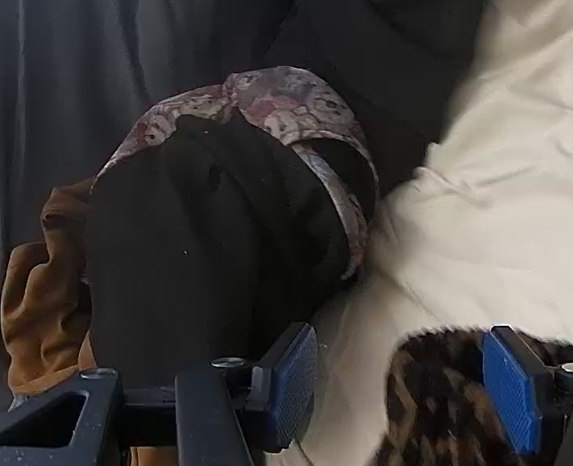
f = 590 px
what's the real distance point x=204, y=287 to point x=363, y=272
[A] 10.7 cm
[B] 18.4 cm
A

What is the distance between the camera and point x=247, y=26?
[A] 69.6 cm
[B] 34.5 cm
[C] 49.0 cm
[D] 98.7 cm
C

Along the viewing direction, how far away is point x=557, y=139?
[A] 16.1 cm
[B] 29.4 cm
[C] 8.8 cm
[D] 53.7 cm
B

